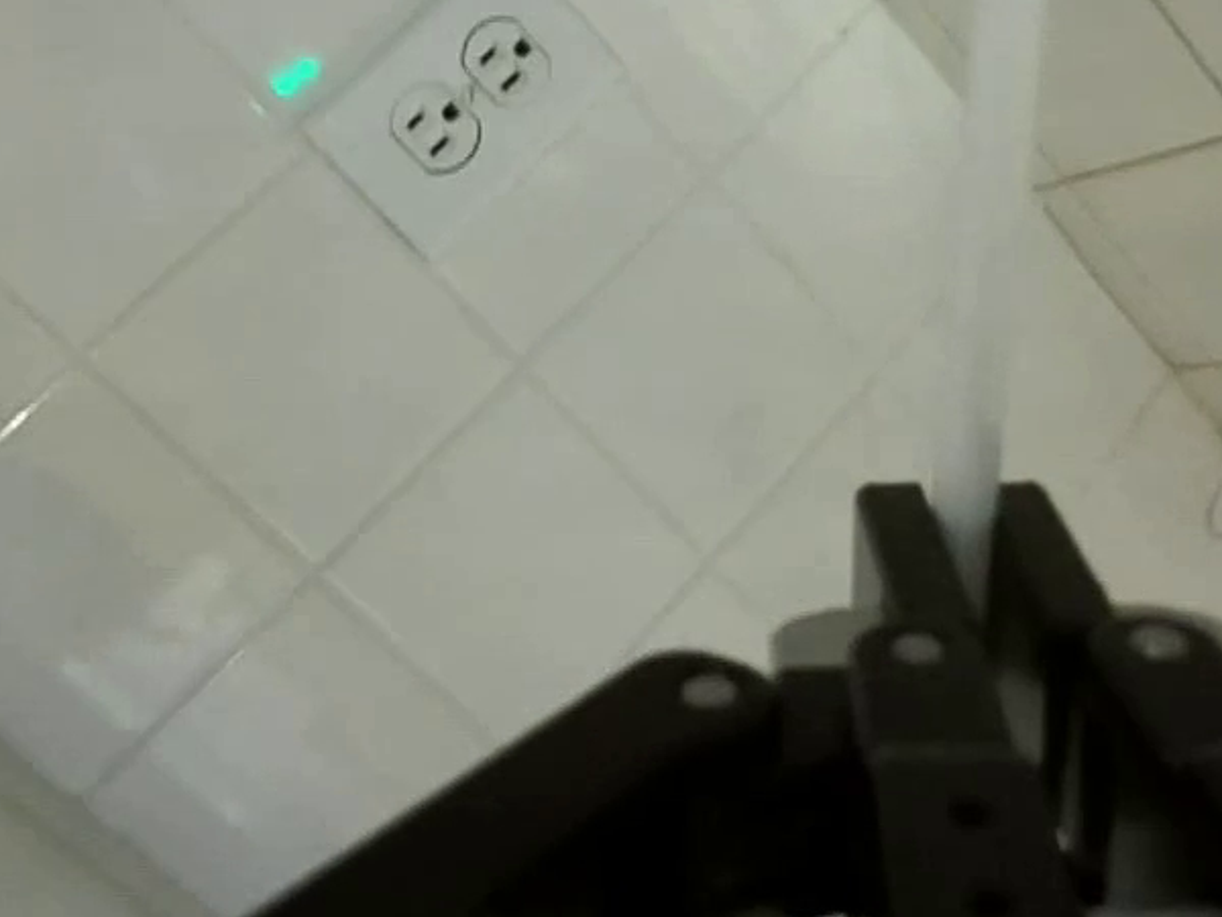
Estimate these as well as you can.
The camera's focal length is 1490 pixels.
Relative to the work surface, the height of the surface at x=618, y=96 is 120 millimeters.
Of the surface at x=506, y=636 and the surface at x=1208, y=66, the surface at x=1208, y=66 is lower.
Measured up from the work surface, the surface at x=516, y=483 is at 257 millimeters.
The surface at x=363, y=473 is 295 millimeters above the work surface.
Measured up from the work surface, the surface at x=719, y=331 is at 154 millimeters.
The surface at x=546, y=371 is 218 millimeters above the work surface.
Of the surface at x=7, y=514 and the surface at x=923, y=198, the surface at x=923, y=198 is lower.
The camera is 361 millimeters above the work surface.
